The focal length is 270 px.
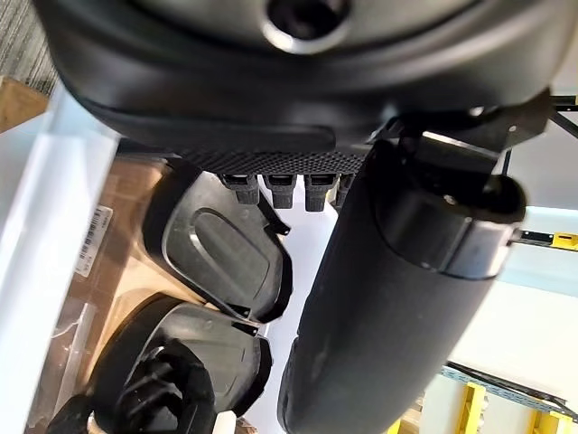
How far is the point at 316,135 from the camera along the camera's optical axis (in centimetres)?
5.6

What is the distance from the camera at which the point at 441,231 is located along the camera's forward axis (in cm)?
5.3

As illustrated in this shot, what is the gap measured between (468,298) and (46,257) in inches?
7.10

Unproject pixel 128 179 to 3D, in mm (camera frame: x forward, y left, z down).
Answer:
(256, 165, -47)

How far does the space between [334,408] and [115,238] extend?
254 mm

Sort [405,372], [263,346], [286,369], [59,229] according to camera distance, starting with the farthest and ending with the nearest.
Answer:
1. [263,346]
2. [59,229]
3. [286,369]
4. [405,372]

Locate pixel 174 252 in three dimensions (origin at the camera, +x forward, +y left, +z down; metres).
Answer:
(0.275, 0.131, 0.024)

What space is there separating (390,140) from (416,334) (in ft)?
0.149

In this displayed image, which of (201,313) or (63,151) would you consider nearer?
(63,151)

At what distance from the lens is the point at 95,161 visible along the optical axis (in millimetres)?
145

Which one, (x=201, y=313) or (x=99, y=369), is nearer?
(x=99, y=369)

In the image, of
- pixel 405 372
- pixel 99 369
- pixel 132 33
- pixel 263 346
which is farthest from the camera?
pixel 263 346

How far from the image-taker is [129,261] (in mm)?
250

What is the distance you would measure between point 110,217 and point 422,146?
28.4 centimetres

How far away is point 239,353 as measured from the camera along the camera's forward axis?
0.389 metres

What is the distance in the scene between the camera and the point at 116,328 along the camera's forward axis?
246 millimetres

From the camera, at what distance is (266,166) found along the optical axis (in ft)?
0.292

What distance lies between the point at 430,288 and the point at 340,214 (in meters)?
0.026

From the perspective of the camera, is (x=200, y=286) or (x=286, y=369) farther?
(x=200, y=286)

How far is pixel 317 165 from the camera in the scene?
88 millimetres

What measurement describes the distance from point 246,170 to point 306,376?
0.223 ft

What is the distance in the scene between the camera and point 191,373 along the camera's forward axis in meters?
0.251

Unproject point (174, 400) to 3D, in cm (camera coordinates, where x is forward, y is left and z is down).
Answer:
(24.4, 11.5, 15.2)
